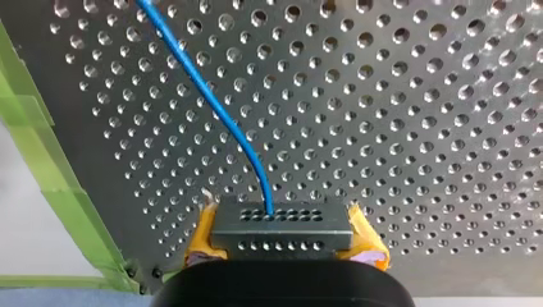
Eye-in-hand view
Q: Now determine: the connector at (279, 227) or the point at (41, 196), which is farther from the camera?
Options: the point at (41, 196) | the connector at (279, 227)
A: the point at (41, 196)
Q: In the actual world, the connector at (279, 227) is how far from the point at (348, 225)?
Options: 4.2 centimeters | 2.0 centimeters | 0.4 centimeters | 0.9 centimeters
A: 2.0 centimeters
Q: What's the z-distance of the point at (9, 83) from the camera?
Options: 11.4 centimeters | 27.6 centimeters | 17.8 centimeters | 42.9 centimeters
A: 27.6 centimeters
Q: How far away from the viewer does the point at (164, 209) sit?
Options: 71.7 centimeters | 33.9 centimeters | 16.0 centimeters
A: 33.9 centimeters
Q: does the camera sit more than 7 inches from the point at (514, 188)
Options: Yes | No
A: Yes
